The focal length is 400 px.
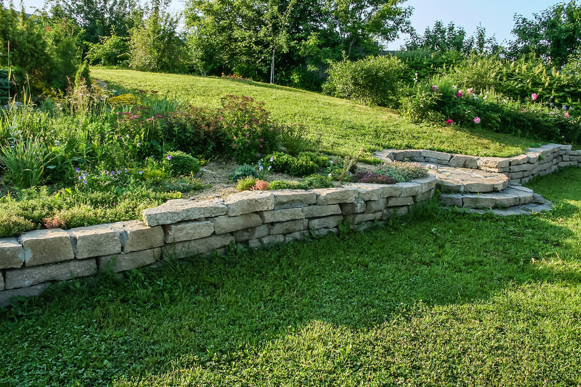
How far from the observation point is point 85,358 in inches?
90.8

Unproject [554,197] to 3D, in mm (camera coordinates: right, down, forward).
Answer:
(3981, 59, 5986)

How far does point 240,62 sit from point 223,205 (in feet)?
43.5

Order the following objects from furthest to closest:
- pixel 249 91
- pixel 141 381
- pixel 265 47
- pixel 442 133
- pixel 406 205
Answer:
pixel 265 47 → pixel 249 91 → pixel 442 133 → pixel 406 205 → pixel 141 381

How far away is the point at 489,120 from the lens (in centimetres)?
891

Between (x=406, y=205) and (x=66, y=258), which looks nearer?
(x=66, y=258)

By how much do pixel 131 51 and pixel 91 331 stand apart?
1392cm

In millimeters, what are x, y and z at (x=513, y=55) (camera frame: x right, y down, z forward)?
(9515, -5884, 16950)

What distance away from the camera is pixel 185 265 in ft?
10.5

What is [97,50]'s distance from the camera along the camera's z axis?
1512 cm

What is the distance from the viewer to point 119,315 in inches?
105

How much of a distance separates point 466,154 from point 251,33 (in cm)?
1069

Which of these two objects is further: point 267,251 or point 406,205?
point 406,205

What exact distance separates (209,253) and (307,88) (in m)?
12.5

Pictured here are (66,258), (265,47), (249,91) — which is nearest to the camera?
(66,258)

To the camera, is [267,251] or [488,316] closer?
[488,316]

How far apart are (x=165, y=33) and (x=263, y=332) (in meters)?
13.6

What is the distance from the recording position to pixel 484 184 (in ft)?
17.6

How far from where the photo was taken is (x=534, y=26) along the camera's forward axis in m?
16.4

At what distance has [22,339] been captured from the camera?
2395 mm

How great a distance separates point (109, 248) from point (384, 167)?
3418 mm

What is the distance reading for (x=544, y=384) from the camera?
90.5 inches

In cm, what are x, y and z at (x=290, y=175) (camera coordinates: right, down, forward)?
(1, -21, 465)
